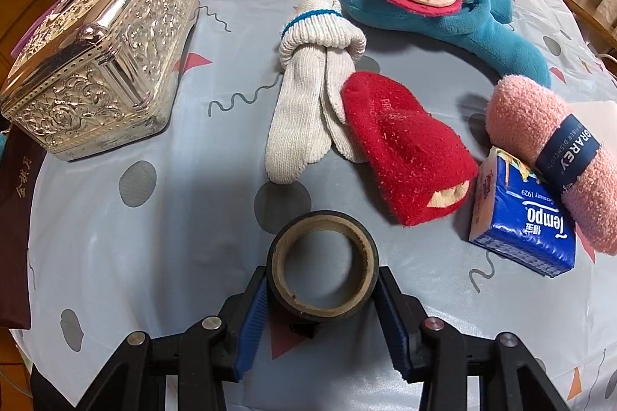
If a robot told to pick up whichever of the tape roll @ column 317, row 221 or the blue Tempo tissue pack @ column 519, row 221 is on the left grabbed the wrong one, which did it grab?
the blue Tempo tissue pack
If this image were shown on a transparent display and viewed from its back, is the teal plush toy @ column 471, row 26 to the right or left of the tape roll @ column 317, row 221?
left
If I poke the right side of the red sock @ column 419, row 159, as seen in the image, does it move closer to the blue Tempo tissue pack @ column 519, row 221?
no
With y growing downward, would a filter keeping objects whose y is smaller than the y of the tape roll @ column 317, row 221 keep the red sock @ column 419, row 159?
yes
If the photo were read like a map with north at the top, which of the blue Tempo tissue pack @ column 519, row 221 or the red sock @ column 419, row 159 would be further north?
the red sock
